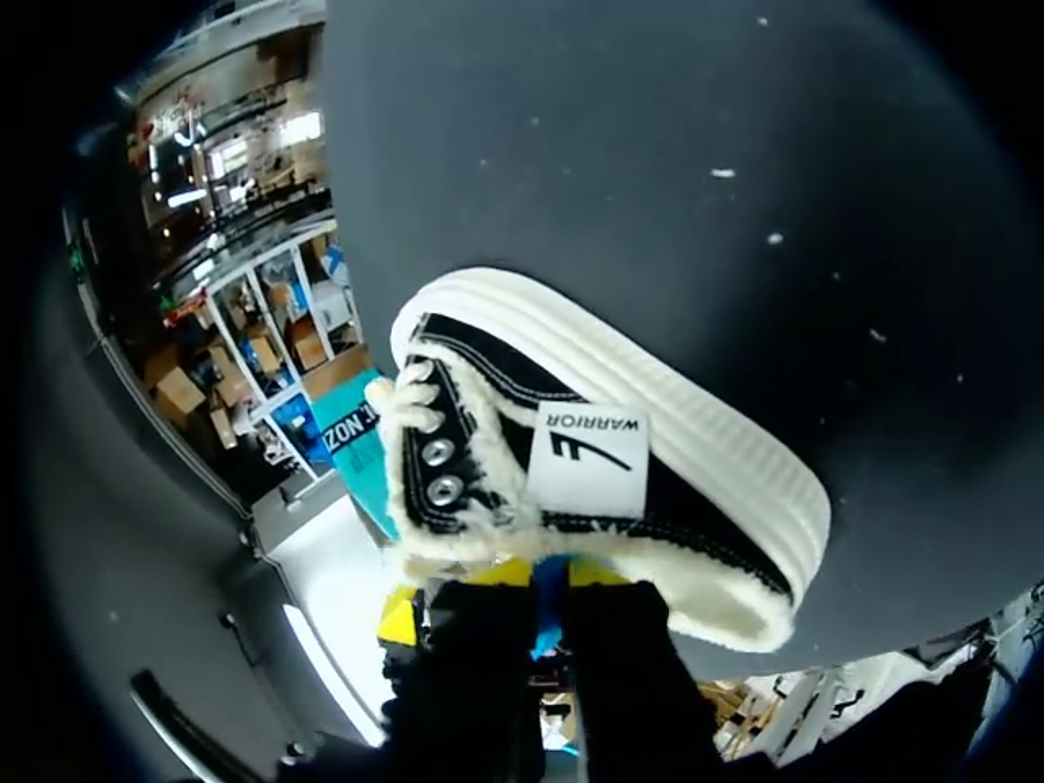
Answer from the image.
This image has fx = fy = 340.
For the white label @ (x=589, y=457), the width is thirty-six millimetres.
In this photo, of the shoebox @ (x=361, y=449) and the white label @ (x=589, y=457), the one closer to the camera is the white label.
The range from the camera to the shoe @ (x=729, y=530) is ninety-two millimetres.
